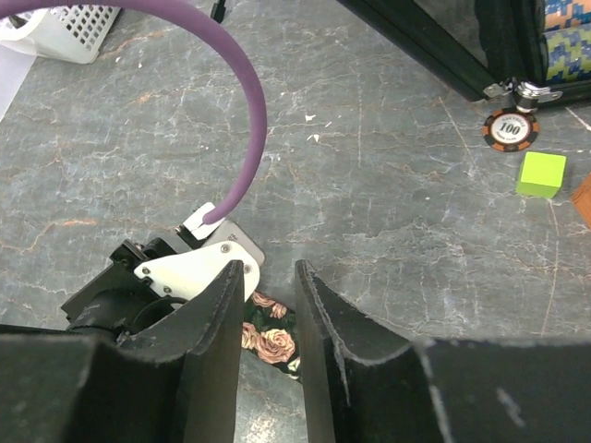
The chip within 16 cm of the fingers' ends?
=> No
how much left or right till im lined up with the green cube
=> About 19.4 cm to the right, I think.
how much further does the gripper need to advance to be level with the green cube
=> 12.2 cm more.
